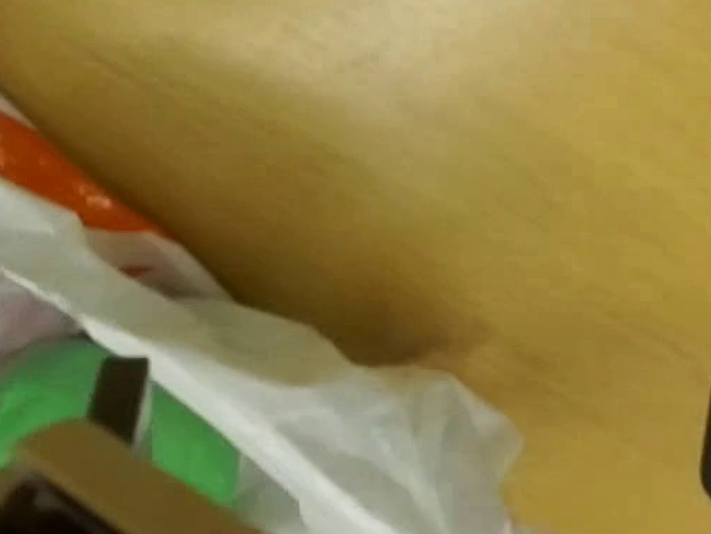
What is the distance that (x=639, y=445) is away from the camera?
1.244ft

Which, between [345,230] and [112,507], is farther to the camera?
[345,230]

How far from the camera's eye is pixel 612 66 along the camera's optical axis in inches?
11.53

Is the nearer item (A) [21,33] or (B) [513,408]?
(A) [21,33]

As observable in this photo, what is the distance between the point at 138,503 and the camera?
0.104m

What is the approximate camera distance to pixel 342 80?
292mm

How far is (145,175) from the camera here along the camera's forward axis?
0.308m

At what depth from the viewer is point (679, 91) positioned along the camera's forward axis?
0.979 ft

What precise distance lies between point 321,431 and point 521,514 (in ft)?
0.562

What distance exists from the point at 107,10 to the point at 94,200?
0.171 feet

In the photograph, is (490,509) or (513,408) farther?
(513,408)

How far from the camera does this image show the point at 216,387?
9.58 inches

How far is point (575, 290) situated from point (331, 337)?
3.11 inches

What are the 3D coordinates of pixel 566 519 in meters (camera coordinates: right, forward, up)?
(0.077, 0.402, -0.094)

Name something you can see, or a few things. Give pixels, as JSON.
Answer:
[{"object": "apple", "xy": [192, 449]}]

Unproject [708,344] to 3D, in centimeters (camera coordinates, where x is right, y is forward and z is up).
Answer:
(11.3, 35.2, -2.5)

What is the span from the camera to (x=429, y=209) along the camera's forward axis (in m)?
0.319
